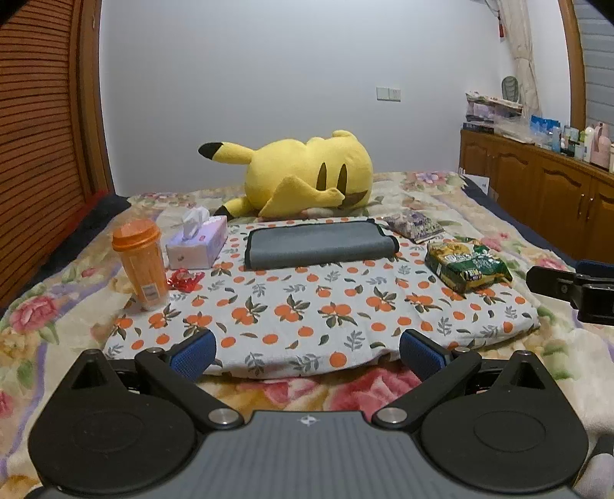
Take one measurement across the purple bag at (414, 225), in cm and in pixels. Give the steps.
Actual size ≈ 11.9 cm
Endpoints: (391, 214), (435, 236)
Size in pixels = √((435 − 391)² + (236 − 214)²) = 49 px
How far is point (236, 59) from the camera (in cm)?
140.2
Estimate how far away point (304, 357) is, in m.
0.335
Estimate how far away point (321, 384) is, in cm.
32.4
